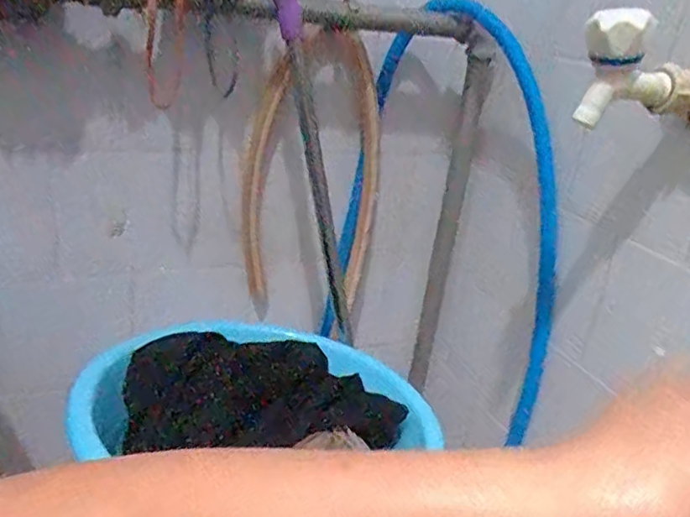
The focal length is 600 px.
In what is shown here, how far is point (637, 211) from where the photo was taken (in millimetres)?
561

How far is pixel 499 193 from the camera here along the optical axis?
78.9 centimetres

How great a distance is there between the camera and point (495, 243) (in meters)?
0.817

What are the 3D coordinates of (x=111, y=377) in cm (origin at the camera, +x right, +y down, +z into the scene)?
(-22.7, 11.5, 58.4)

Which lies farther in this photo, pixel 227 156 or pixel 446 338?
pixel 446 338

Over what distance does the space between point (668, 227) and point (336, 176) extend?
1.306ft

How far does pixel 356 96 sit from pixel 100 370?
42.5 centimetres

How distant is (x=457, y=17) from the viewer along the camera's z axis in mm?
695

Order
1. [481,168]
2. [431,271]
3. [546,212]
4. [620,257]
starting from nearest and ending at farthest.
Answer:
[620,257] < [546,212] < [481,168] < [431,271]

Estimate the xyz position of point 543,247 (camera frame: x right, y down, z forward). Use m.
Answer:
(0.222, -0.013, 0.672)

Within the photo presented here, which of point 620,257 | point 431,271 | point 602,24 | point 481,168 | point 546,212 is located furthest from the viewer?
point 431,271

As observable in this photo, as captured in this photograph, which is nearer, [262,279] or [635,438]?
[635,438]

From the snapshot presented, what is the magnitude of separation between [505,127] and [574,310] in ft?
0.829

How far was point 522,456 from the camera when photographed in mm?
223

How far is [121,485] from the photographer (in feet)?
0.721

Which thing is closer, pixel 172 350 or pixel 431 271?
pixel 172 350

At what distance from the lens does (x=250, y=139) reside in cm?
71.1

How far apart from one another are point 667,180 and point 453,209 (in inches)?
12.33

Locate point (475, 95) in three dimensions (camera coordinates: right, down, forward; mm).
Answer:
(161, -202, 743)

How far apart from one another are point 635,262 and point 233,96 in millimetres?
438

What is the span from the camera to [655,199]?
0.544m

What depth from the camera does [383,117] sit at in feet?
2.493

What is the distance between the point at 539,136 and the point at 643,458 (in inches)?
19.08
